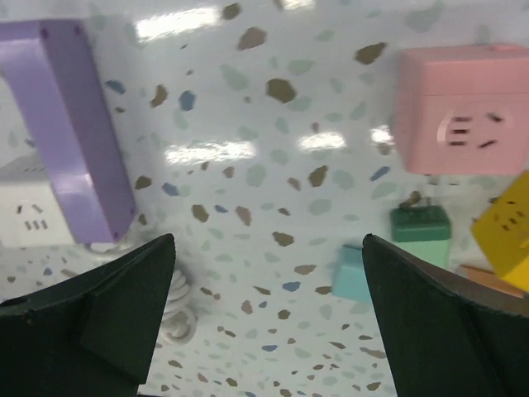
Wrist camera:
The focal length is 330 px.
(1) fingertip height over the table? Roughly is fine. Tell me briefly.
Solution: The tool tip's height over the table is 11 cm.
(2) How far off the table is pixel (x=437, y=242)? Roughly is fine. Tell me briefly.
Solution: Measured up from the table, pixel (x=437, y=242) is at 3 cm.
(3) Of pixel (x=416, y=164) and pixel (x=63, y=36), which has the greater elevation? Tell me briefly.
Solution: Of pixel (x=416, y=164) and pixel (x=63, y=36), pixel (x=416, y=164) is higher.
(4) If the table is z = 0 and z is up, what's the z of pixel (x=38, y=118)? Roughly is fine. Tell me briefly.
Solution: Pixel (x=38, y=118) is 6 cm above the table.
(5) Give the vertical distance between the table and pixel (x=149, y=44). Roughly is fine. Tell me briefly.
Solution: Measured up from the table, pixel (x=149, y=44) is at 0 cm.
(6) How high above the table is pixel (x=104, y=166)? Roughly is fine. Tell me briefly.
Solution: Pixel (x=104, y=166) is 3 cm above the table.
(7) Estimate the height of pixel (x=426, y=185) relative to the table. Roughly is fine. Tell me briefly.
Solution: Relative to the table, the height of pixel (x=426, y=185) is 0 cm.
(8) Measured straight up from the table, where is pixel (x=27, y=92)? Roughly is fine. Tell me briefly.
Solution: Relative to the table, the height of pixel (x=27, y=92) is 6 cm.
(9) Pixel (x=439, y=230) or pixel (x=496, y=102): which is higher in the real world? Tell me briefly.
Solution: Of pixel (x=439, y=230) and pixel (x=496, y=102), pixel (x=496, y=102) is higher.
